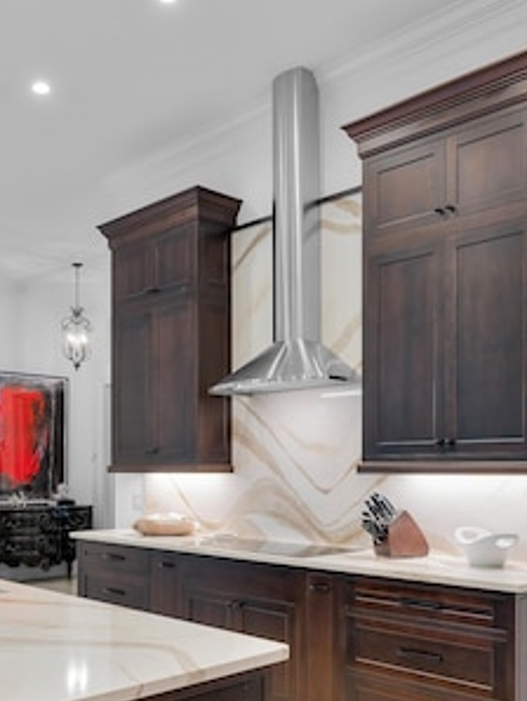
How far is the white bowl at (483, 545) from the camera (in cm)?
326.0
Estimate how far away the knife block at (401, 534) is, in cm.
361.3
